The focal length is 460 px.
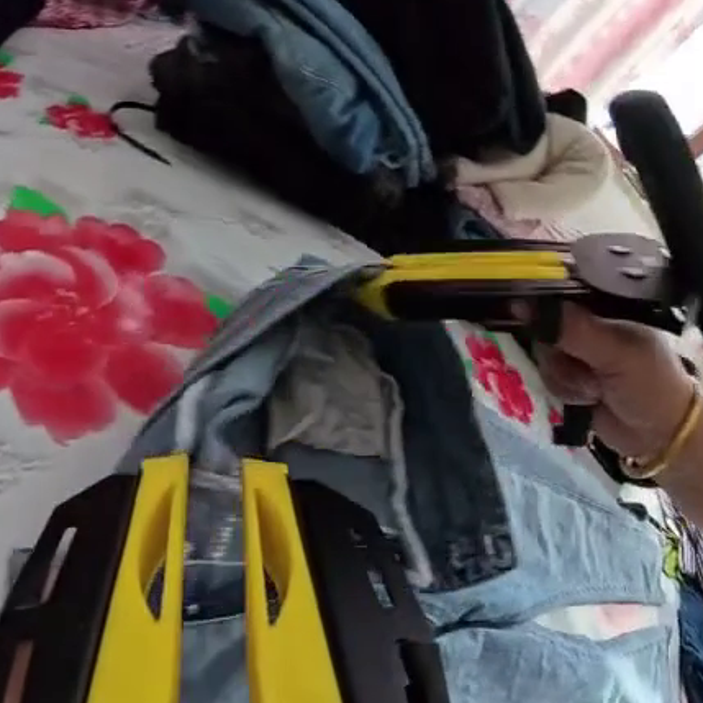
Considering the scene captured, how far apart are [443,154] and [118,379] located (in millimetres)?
706

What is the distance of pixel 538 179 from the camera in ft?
2.853

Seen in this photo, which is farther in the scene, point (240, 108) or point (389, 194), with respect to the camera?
point (389, 194)

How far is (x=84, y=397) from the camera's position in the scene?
0.315 metres

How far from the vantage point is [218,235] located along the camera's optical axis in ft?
1.795

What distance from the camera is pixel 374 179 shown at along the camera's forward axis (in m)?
0.737

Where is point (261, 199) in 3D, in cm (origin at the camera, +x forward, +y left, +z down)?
(66.6, 12.2, -22.6)

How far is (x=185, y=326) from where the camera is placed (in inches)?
16.75

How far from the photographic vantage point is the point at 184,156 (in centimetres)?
61.5

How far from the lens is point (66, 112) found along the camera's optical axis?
20.65 inches

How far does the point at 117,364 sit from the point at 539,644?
0.545 metres

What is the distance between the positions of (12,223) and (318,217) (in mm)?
463

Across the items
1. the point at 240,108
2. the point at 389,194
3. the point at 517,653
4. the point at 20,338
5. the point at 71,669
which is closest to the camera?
the point at 71,669

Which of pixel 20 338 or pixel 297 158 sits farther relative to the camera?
pixel 297 158

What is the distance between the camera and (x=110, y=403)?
327mm

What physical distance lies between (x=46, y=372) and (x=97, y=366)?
0.044 meters

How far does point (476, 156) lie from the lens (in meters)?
0.824

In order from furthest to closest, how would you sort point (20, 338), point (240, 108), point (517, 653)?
point (240, 108)
point (517, 653)
point (20, 338)

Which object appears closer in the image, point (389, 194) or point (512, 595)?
point (512, 595)

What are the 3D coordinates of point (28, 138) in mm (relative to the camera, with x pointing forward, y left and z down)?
(451, 363, -286)

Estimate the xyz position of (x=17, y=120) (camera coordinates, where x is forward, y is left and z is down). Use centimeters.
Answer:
(46.0, 39.1, -32.5)

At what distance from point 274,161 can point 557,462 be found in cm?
66.2

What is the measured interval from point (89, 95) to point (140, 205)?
27.8cm
